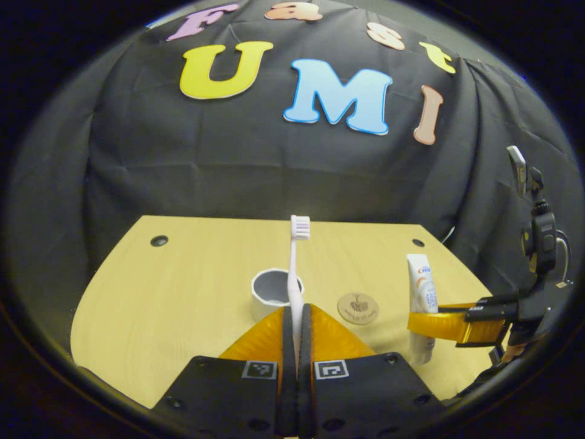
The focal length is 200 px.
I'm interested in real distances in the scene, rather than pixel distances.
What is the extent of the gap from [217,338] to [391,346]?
0.32 m

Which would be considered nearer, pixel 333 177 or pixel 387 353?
pixel 387 353

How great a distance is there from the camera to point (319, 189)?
773mm

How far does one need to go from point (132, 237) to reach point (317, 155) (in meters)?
0.73

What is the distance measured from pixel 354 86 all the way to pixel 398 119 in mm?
246

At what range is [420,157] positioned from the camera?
67.9cm

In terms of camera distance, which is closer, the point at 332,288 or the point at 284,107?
the point at 332,288

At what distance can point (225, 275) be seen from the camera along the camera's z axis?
0.40m

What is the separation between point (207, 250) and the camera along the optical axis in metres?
0.48

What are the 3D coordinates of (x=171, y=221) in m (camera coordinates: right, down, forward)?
(-0.417, 0.006, 0.581)

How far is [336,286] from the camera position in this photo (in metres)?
0.42

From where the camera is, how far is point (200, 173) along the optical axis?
65.4 centimetres

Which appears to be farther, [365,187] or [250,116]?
[365,187]

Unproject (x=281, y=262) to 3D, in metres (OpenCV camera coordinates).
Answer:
(-0.027, 0.122, 0.476)

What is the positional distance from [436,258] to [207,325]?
2.306 ft

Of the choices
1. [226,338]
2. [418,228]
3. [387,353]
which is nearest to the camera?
[387,353]

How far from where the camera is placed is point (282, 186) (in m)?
0.74

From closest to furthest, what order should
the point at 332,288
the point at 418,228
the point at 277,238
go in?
the point at 332,288 → the point at 277,238 → the point at 418,228

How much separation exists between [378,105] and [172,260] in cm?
94.1

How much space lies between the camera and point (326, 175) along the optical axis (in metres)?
0.75

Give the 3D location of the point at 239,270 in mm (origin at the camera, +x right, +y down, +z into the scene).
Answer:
(-125, 135, 429)

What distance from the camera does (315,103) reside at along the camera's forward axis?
1.960 feet

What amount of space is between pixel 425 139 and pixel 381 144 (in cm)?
21.6
